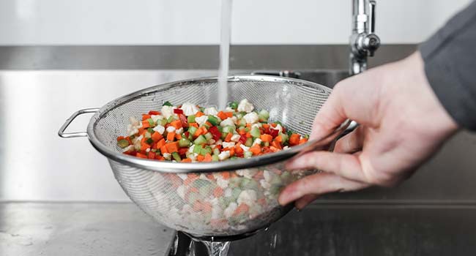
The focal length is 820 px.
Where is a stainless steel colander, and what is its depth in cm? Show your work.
Pixel: (208, 181)
Endpoints: (63, 137), (326, 141)
Span in pixels = √((326 − 63)² + (141 − 137)²) = 263 px
True span ≈ 25.6 cm
Depth = focal length × true span / span in pixels = 820 × 25.6 / 263 = 79.8 cm
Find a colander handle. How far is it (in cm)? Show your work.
Pixel: (70, 121)
Endpoints: (61, 137), (98, 108)
Span in pixels = √((98 − 61)² + (137 − 108)²) = 47 px
True span ≈ 4.8 cm
Depth = focal length × true span / span in pixels = 820 × 4.8 / 47 = 83.7 cm
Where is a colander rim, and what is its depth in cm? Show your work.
Pixel: (196, 164)
Endpoints: (91, 140), (330, 90)
Span in pixels = √((330 − 91)² + (140 − 90)²) = 244 px
True span ≈ 22.1 cm
Depth = focal length × true span / span in pixels = 820 × 22.1 / 244 = 74.3 cm
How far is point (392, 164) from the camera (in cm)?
71.5
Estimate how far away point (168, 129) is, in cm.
89.5
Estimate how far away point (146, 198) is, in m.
0.80
